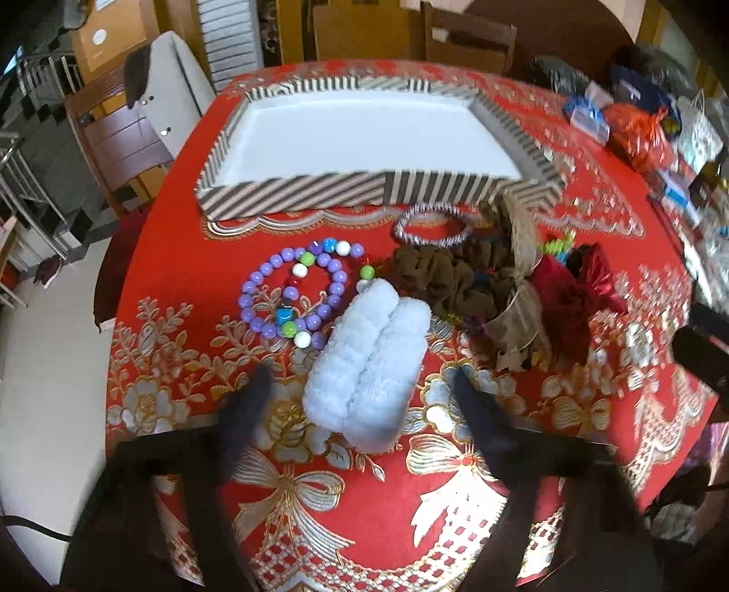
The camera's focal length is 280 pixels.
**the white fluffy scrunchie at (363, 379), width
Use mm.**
46 millimeters

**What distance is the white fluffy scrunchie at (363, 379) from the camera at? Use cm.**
12.1 centimeters

